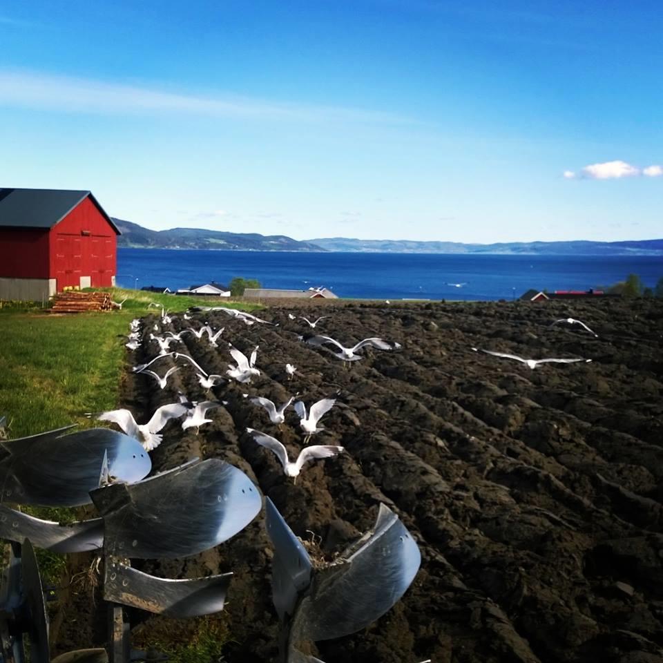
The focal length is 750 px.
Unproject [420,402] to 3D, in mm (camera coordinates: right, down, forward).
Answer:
(1088, 868, 9242)

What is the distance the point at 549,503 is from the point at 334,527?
71.4 inches

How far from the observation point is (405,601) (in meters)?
4.61

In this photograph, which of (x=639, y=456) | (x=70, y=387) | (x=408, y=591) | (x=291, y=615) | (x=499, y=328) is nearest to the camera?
(x=291, y=615)

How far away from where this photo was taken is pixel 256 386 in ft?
34.9

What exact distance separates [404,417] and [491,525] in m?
3.10

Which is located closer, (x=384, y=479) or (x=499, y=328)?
(x=384, y=479)

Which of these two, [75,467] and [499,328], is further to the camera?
[499,328]

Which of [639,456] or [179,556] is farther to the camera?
[639,456]

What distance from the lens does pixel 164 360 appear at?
13.6m

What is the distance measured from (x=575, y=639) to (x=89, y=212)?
2677cm

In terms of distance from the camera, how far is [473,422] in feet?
27.1

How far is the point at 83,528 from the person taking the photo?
8.52 feet

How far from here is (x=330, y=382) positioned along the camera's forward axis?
1096 centimetres

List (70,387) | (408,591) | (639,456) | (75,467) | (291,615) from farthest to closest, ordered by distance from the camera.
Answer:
(70,387) → (639,456) → (408,591) → (75,467) → (291,615)

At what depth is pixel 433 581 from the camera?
4.81 m

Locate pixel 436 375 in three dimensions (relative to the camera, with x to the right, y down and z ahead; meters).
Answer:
(1.48, 0.62, 10.69)

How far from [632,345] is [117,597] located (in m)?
11.5

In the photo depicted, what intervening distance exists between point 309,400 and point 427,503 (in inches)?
146

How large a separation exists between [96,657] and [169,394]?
821cm

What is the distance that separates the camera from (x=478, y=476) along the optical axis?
6.68 meters

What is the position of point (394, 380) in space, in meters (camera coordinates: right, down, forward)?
(0.89, 0.69, 10.71)

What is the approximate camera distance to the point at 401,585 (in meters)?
2.04
